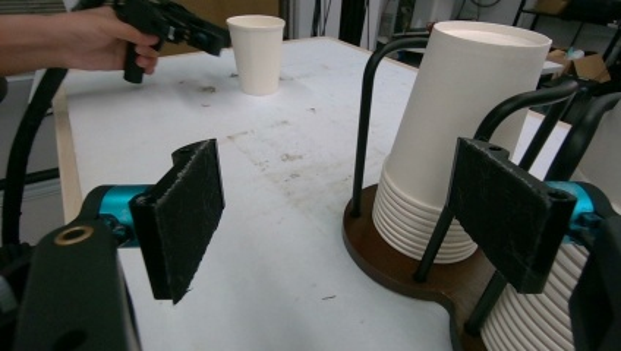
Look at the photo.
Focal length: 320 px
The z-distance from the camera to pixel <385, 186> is 0.204 meters.
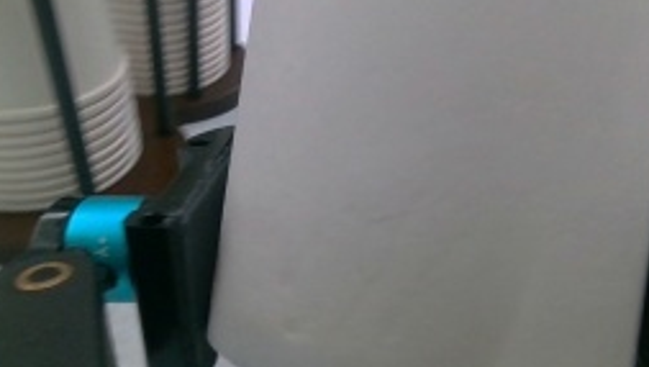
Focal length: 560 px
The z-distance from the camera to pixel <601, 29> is 0.065 meters.
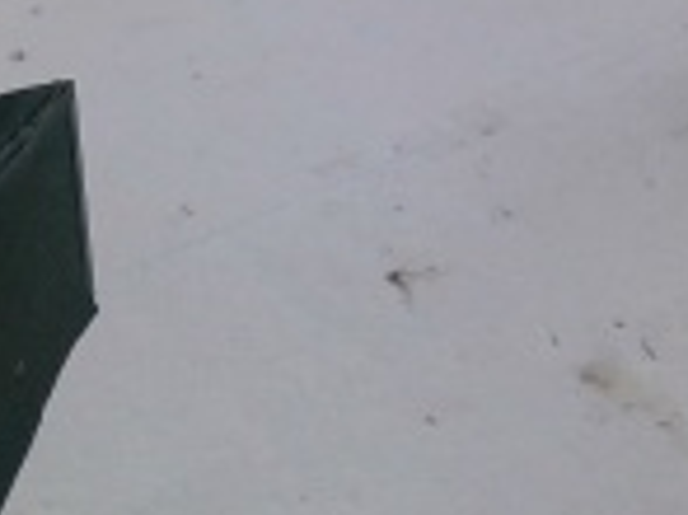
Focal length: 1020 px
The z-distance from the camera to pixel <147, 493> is 0.193 meters.
